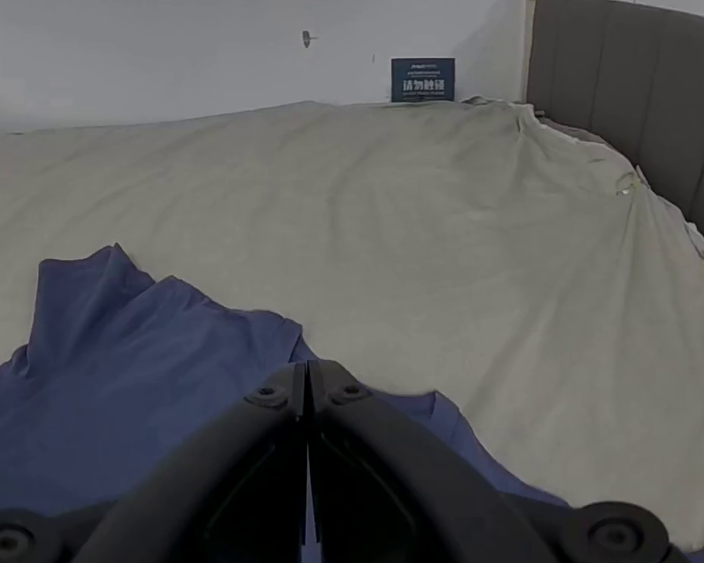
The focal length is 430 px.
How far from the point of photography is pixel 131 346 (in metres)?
0.39

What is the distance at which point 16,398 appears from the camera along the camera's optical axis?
32.0 centimetres

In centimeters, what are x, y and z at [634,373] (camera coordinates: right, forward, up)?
(26.5, 35.2, -10.1)

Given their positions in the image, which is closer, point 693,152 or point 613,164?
point 693,152

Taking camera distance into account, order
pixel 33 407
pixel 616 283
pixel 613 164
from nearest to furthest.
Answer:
1. pixel 33 407
2. pixel 616 283
3. pixel 613 164

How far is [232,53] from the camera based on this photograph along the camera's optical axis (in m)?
0.95

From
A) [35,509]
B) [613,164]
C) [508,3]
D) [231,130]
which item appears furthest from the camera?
[508,3]

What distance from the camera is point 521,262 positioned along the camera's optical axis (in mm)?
485

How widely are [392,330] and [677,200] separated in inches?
19.42

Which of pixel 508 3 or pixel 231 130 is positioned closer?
pixel 231 130

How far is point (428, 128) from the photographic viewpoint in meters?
0.85

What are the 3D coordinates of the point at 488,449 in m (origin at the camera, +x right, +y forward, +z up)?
(0.107, 0.320, -0.136)

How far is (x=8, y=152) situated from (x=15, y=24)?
41.4 cm

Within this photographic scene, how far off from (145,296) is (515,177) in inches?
22.01

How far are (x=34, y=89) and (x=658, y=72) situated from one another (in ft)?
4.91

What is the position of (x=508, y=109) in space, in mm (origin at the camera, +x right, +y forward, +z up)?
(378, 911, 385)

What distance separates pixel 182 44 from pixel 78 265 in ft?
2.45

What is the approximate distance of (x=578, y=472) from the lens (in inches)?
11.64

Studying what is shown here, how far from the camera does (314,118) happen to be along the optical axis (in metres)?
0.91

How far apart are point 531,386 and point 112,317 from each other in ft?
1.36

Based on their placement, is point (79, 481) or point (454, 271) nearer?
point (79, 481)

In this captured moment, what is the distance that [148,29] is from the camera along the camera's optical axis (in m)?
0.88

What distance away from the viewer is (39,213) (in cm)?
56.8
